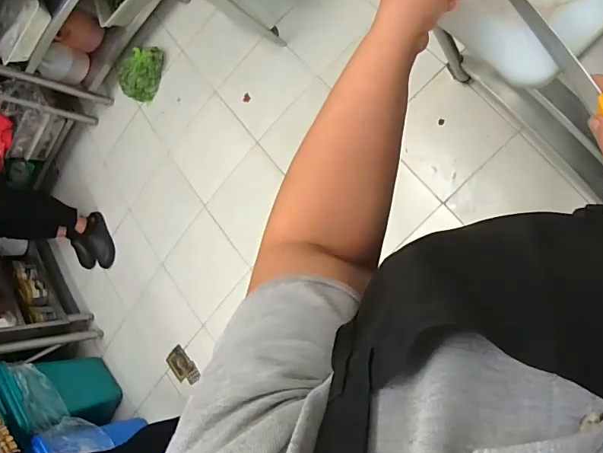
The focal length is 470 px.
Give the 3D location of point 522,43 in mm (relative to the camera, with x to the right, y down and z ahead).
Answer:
(212, -190, 412)

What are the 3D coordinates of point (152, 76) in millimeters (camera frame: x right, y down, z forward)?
(-623, -596, 1775)

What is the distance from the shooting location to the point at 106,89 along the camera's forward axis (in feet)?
6.802

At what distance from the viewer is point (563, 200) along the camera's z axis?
43.05 inches

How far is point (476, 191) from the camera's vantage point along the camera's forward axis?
1230 millimetres

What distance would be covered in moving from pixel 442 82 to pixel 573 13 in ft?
2.925

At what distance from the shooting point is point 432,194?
1.278 metres

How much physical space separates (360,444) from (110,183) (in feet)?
6.560

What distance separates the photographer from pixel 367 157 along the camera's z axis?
0.356 metres

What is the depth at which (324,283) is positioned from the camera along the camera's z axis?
0.947 ft

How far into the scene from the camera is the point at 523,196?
3.842ft

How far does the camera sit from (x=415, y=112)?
1.302 m

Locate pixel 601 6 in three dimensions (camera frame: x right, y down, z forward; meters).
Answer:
(0.296, -0.242, 0.380)

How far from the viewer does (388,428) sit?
0.170 m
